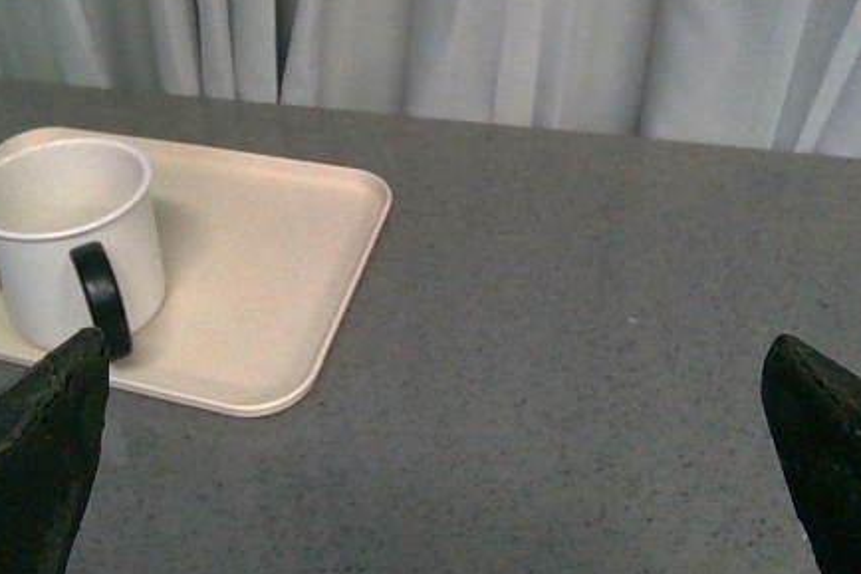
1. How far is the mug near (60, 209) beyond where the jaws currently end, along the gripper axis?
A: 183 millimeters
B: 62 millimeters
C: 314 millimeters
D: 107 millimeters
C
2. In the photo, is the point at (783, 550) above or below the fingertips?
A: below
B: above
A
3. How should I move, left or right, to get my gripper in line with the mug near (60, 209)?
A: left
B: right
A
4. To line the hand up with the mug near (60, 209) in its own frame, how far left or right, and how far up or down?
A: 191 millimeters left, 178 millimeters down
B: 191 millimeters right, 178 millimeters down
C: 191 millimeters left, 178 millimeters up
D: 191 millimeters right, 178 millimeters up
A
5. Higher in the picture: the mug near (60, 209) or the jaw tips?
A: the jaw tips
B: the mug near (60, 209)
B
